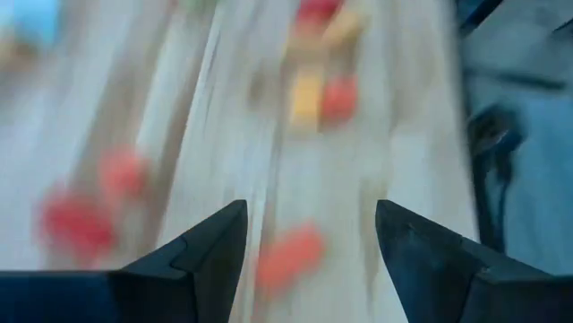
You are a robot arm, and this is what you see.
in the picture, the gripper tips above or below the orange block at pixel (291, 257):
Above.
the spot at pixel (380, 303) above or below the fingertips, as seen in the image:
Below.
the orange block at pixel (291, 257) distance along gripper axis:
0.118 meters.
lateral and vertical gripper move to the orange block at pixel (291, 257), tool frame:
0.008 meters to the left and 0.110 meters down.
